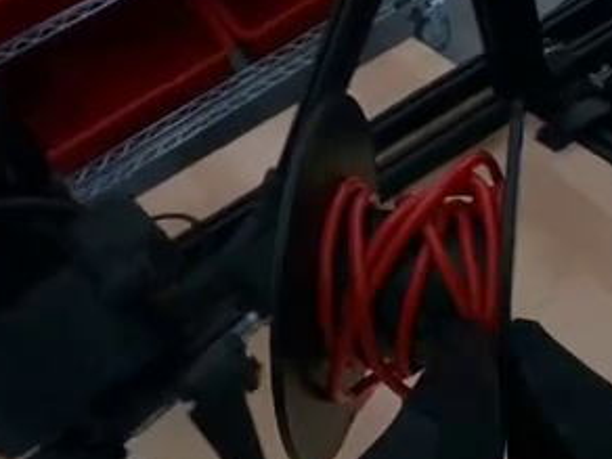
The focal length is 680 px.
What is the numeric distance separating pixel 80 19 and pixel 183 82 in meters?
0.262

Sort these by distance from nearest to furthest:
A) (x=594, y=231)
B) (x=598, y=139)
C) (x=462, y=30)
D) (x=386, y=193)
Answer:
(x=594, y=231)
(x=598, y=139)
(x=386, y=193)
(x=462, y=30)

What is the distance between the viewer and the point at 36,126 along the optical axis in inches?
71.32

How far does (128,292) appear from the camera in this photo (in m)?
0.201

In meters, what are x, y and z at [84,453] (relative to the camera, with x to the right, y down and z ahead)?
(-0.070, 0.073, 0.237)

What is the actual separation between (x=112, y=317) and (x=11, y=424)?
3.9cm

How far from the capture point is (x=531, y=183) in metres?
0.457

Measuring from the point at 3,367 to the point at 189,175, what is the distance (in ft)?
1.420

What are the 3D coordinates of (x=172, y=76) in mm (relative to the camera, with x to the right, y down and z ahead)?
(-323, -385, 1816)

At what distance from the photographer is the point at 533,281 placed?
39.9cm

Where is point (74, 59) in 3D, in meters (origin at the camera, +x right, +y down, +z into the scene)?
(-0.540, -0.407, 1.773)

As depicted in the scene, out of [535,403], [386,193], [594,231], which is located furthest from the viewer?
[386,193]

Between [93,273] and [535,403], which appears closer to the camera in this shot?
[535,403]

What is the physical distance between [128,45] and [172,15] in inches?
5.13

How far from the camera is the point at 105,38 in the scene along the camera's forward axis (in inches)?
69.96

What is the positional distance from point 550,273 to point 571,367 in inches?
13.24

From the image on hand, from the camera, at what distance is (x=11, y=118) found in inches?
8.64

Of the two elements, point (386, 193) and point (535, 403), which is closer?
point (535, 403)

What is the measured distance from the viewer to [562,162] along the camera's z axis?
0.460 meters

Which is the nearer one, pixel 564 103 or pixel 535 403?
pixel 535 403

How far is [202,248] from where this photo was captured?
0.518 metres

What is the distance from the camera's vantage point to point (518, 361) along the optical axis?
0.277 feet

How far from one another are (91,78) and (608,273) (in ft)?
5.352
